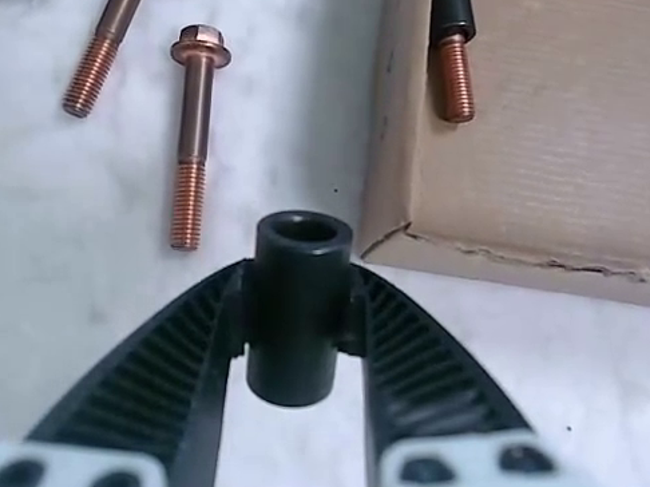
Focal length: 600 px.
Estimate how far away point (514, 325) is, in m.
0.201
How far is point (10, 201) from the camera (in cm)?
19.2
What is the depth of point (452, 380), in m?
0.093
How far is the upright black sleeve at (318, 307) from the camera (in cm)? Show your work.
Actual size ≈ 2.5 cm
Edge pixels: (244, 312), (364, 304)
Apparent size = sqrt((364 - 244)^2 + (312 - 304)^2) = 120 px
Distance = focal length * actual size / apparent size = 600 * 2.5 / 120 = 12.5 cm
